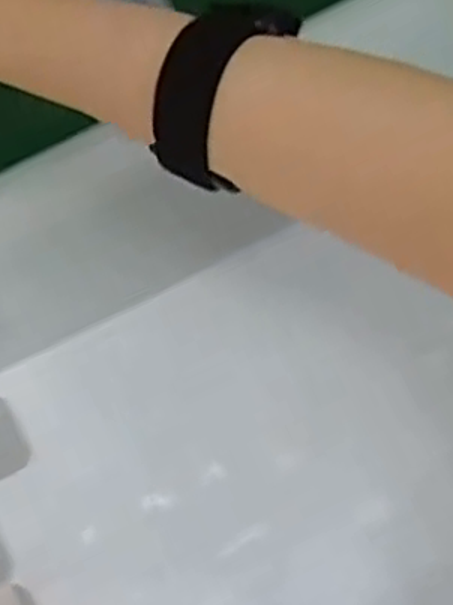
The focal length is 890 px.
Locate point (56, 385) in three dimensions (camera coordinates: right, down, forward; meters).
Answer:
(-0.073, 0.035, 0.381)

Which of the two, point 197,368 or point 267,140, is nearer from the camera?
point 267,140

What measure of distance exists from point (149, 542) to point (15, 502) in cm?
5.6

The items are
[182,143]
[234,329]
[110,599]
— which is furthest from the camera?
[234,329]

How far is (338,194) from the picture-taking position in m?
0.310

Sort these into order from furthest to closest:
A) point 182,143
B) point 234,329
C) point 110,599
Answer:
point 234,329, point 110,599, point 182,143

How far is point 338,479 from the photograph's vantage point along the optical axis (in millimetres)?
372

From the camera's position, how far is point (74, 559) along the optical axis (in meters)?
0.350

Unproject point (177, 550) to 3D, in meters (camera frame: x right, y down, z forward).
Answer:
(-0.020, 0.099, 0.355)

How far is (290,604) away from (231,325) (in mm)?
117

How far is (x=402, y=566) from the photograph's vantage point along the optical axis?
35.6 centimetres

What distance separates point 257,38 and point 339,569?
0.677 ft

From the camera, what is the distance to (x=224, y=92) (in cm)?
31.8

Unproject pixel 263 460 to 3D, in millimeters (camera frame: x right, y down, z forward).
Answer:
(15, 66, 371)

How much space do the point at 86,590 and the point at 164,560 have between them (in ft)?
0.106

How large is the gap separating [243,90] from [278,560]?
0.184 meters

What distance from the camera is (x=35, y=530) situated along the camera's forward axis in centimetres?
35.4

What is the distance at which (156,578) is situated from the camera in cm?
35.0

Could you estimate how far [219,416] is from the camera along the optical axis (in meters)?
0.374

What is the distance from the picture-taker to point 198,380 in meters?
0.377

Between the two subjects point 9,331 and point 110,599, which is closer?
point 110,599

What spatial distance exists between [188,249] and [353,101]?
12.4 cm

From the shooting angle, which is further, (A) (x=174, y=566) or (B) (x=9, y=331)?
(B) (x=9, y=331)
